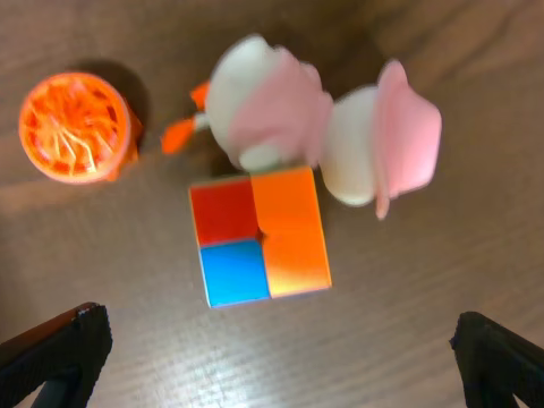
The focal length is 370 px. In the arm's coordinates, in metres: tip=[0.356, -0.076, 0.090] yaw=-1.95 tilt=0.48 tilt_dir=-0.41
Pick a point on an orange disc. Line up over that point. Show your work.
Orange disc: pixel (79, 120)
Going straight down, the gripper lands at: (276, 297)
Error right in the image ≈ -0.092 m
Error up in the image ≈ 0.076 m
Image right, in the arm's axes = (cos(yaw), sin(yaw)) = (cos(-1.95), sin(-1.95)) = (-0.370, -0.929)
Image up, in the arm's axes = (-sin(yaw), cos(yaw)) = (0.929, -0.370)
Move = error right * image right + error up * image up = -0.092 * (-0.370, -0.929) + 0.076 * (0.929, -0.370) = (0.105, 0.057) m
New position = tip + move = (0.356, -0.076) + (0.105, 0.057) = (0.461, -0.019) m
Length of the move = sqrt(0.105^2 + 0.057^2) = 0.119 m
Lined up already (within 0.02 m)? 0.119 >= 0.02, so no
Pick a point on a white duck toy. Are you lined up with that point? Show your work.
White duck toy: pixel (368, 137)
Going straight down, the gripper lands at: (276, 297)
Error right in the image ≈ 0.037 m
Error up in the image ≈ 0.064 m
Image right, in the arm's axes = (cos(yaw), sin(yaw)) = (cos(-1.95), sin(-1.95)) = (-0.370, -0.929)
Image up, in the arm's axes = (-sin(yaw), cos(yaw)) = (0.929, -0.370)
Move = error right * image right + error up * image up = 0.037 * (-0.370, -0.929) + 0.064 * (0.929, -0.370) = (0.046, -0.058) m
New position = tip + move = (0.356, -0.076) + (0.046, -0.058) = (0.402, -0.134) m
Length of the move = sqrt(0.046^2 + (-0.058)^2) = 0.074 m
Lined up (within 0.02 m)? 0.074 >= 0.02, so no
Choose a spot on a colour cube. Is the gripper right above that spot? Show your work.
Colour cube: pixel (261, 238)
Going straight down, the gripper lands at: (276, 297)
Error right in the image ≈ -0.006 m
Error up in the image ≈ 0.023 m
Image right, in the arm's axes = (cos(yaw), sin(yaw)) = (cos(-1.95), sin(-1.95)) = (-0.370, -0.929)
Image up, in the arm's axes = (-sin(yaw), cos(yaw)) = (0.929, -0.370)
Move = error right * image right + error up * image up = -0.006 * (-0.370, -0.929) + 0.023 * (0.929, -0.370) = (0.024, -0.003) m
New position = tip + move = (0.356, -0.076) + (0.024, -0.003) = (0.380, -0.079) m
Length of the move = sqrt(0.024^2 + (-0.003)^2) = 0.024 m
Lined up (within 0.02 m)? 0.024 >= 0.02, so no
